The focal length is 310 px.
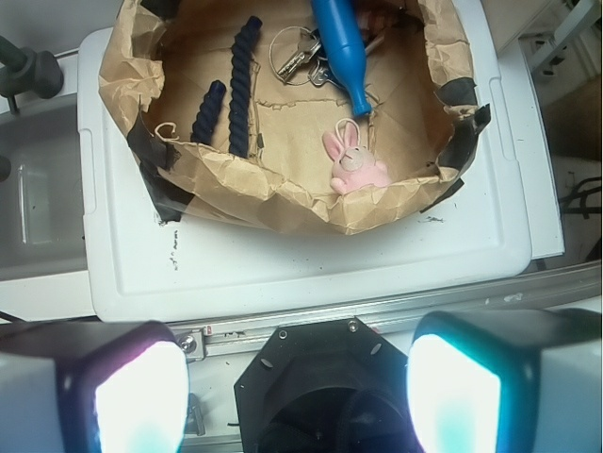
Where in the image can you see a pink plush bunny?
(351,166)

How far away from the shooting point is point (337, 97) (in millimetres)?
288

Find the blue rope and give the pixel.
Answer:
[237, 85]

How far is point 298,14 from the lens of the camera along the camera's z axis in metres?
0.29

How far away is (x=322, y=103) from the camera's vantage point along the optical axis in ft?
0.94

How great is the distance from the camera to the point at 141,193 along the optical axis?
29.7 centimetres

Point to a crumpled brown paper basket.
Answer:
[284,193]

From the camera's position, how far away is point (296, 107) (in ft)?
0.94

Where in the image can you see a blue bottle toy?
[342, 48]

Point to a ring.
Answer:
[299, 59]
